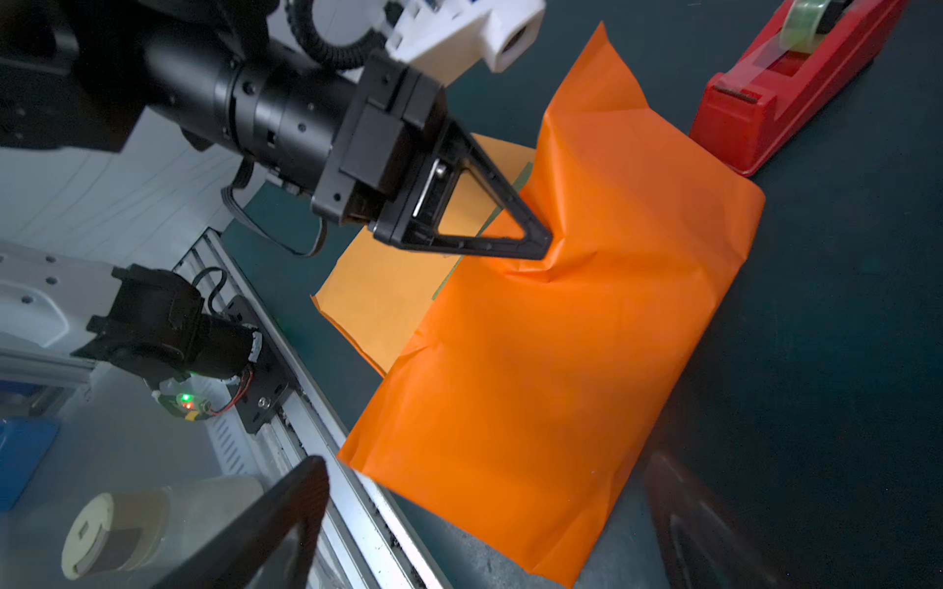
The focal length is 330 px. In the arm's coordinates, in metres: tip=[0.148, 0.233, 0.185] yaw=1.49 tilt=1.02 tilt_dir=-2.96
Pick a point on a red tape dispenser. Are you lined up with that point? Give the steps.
Red tape dispenser: at (820, 40)
Spot straight below the gripper: (558, 473)
Gap right in the picture ~ 0.218 m
Gap up in the picture ~ 0.256 m
Picture right, in the arm's axes = (cos(yaw), sin(yaw)) = (cos(1.49), sin(1.49)) = (0.081, 0.997)
Picture up, in the arm's axes = (-sin(yaw), cos(yaw)) = (-0.997, 0.081)
Move = gap right * picture right + gap up * picture up = 0.218 * (0.081, 0.997) + 0.256 * (-0.997, 0.081) = (-0.238, 0.238) m
Target = tip + move = (0.148, 0.233) + (-0.238, 0.238) = (-0.090, 0.471) m
Distance to move = sqrt((-0.238)**2 + 0.238**2) = 0.337 m
Lined up (within 0.02 m)? 0.337 >= 0.02, so no
